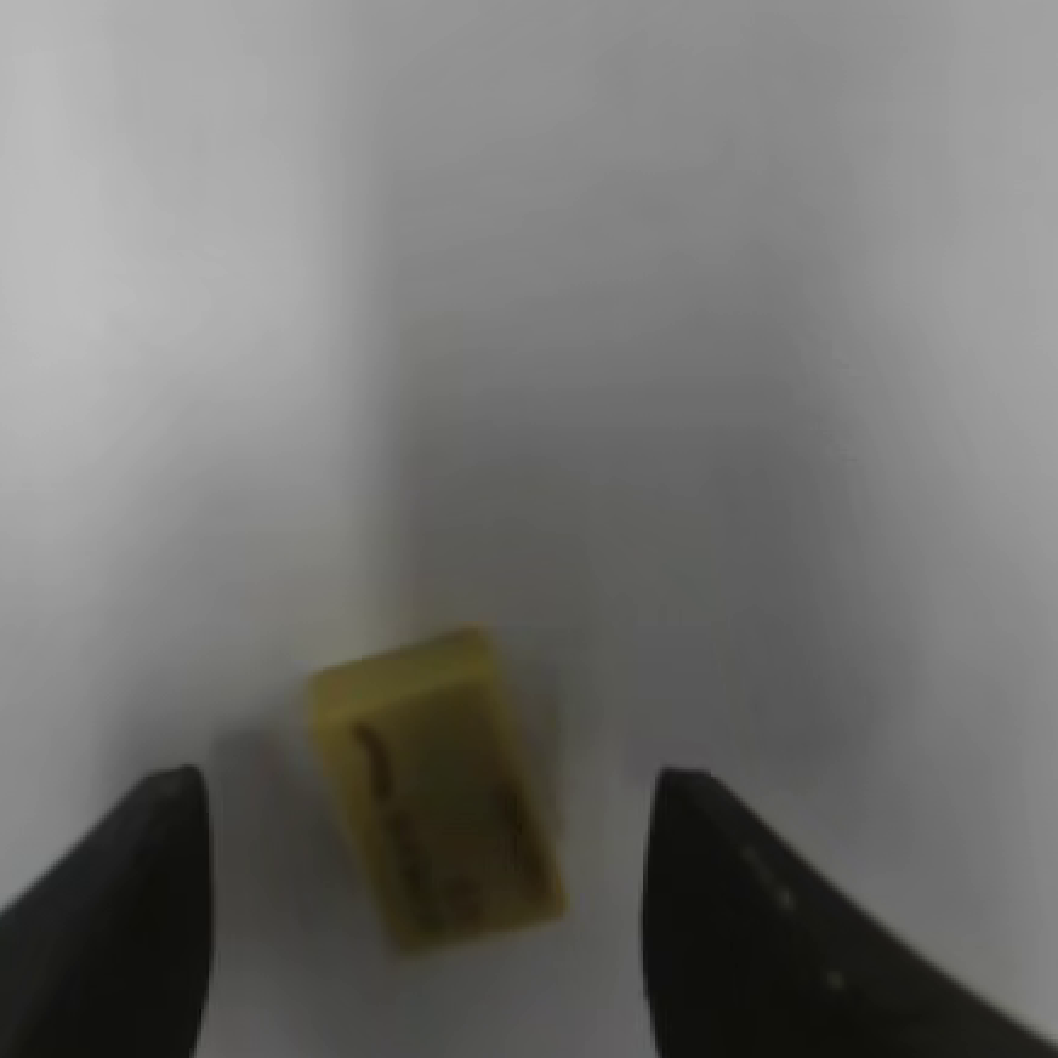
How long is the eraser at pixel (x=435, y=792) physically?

roughly 1.3 in

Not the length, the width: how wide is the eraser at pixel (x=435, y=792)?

roughly 0.8 in

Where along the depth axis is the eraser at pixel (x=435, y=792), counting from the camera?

roughly 5.0 in

